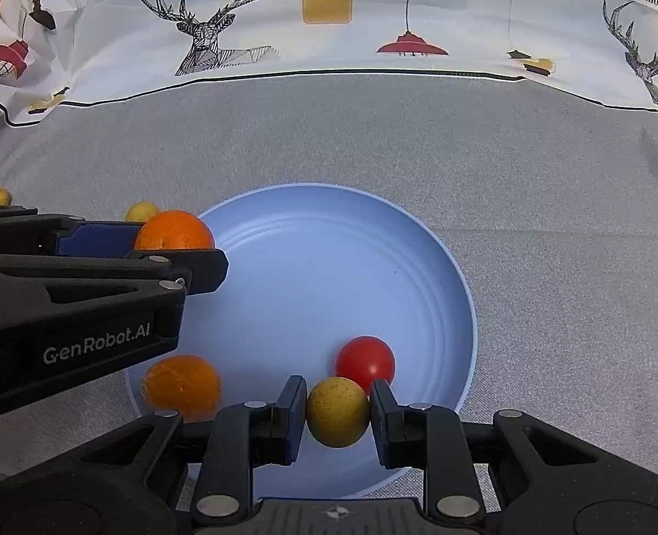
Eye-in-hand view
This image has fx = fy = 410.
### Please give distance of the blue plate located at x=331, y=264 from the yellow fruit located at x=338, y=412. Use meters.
0.149

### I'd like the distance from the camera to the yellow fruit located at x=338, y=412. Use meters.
0.125

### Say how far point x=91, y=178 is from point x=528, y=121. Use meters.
0.424

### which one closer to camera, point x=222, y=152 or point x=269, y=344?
point x=269, y=344

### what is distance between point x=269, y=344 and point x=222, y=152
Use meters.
0.190

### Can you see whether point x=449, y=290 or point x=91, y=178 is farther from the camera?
point x=91, y=178

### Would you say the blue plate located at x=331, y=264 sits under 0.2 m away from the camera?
no

